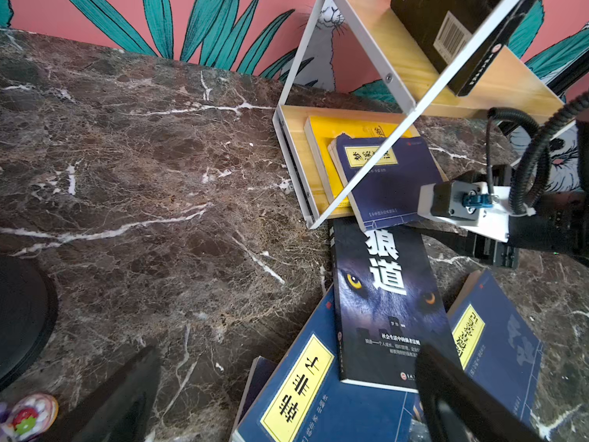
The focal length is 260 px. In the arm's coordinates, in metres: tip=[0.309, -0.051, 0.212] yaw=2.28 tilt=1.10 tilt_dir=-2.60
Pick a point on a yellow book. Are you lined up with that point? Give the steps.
Yellow book: at (322, 128)
Spot straight below the gripper: (220, 388)
Error right in the image: about 0.107 m
Error up in the image: about 0.310 m
Image right, in the arm's axes = (cos(yaw), sin(yaw)) = (cos(2.28), sin(2.28)) = (-0.651, 0.759)
Image up, in the arm's axes = (-sin(yaw), cos(yaw)) = (-0.759, -0.651)
Move = error right * image right + error up * image up = 0.107 * (-0.651, 0.759) + 0.310 * (-0.759, -0.651) = (-0.305, -0.121) m
Target = tip + move = (0.309, -0.051) + (-0.305, -0.121) = (0.004, -0.172) m
Distance to move = sqrt((-0.305)^2 + (-0.121)^2) = 0.328 m
Lined up (within 0.02 m)? 0.328 >= 0.02, so no
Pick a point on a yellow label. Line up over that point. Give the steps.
Yellow label: at (284, 415)
Spot straight below the gripper: (220, 388)
Error right in the image: about 0.050 m
Error up in the image: about -0.020 m
Image right, in the arm's axes = (cos(yaw), sin(yaw)) = (cos(2.28), sin(2.28)) = (-0.651, 0.759)
Image up, in the arm's axes = (-sin(yaw), cos(yaw)) = (-0.759, -0.651)
Move = error right * image right + error up * image up = 0.050 * (-0.651, 0.759) + (-0.020) * (-0.759, -0.651) = (-0.017, 0.051) m
Target = tip + move = (0.309, -0.051) + (-0.017, 0.051) = (0.292, 0.000) m
Distance to move = sqrt((-0.017)^2 + 0.051^2) = 0.054 m
Already lined up (within 0.02 m)? 0.054 >= 0.02, so no
